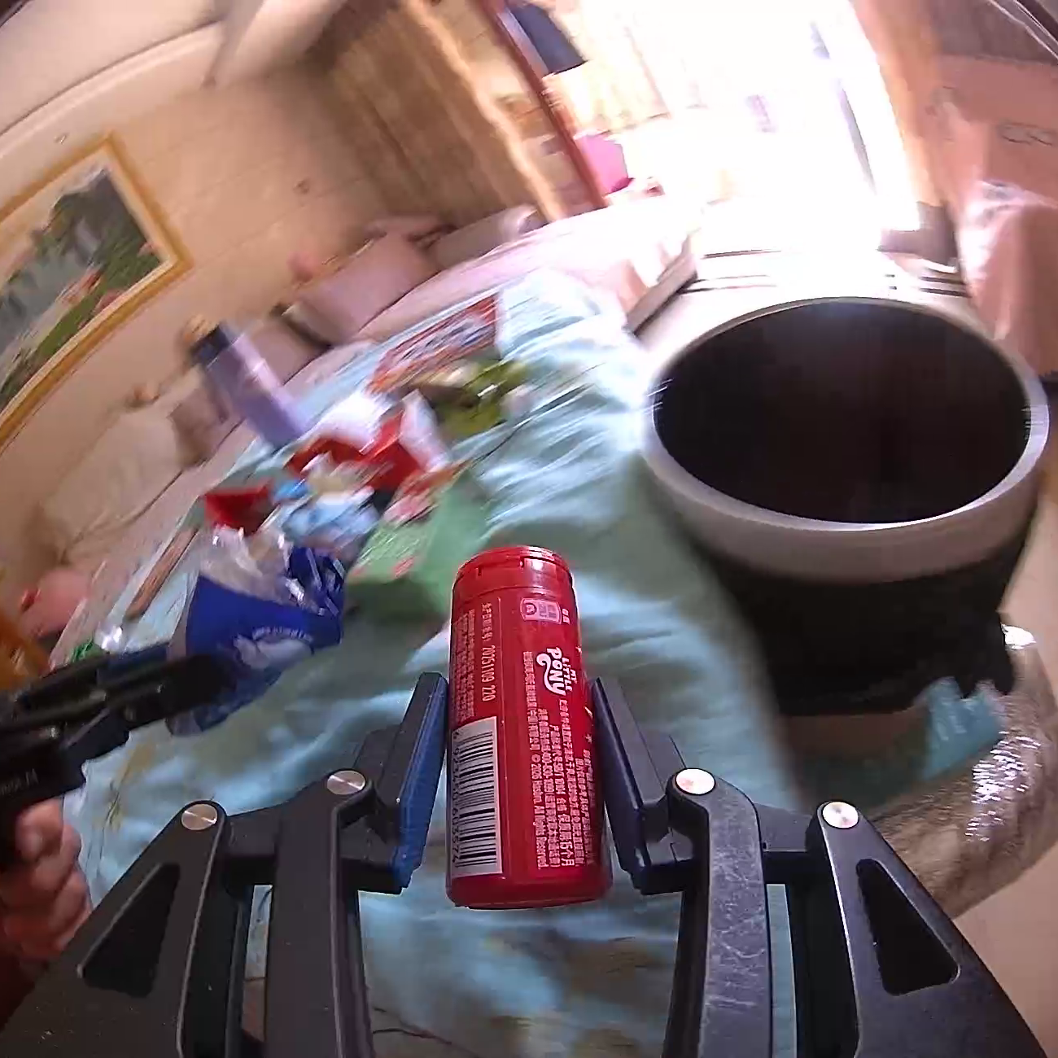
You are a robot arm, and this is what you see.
[request] With the gripper opened to 0.07 metres, will the red cylindrical container fit between the fingers? (Y/N)
[reply] Y.
[request] Determine whether the dark liner or the red cylindrical container is closer to the camera.
[reply] red cylindrical container
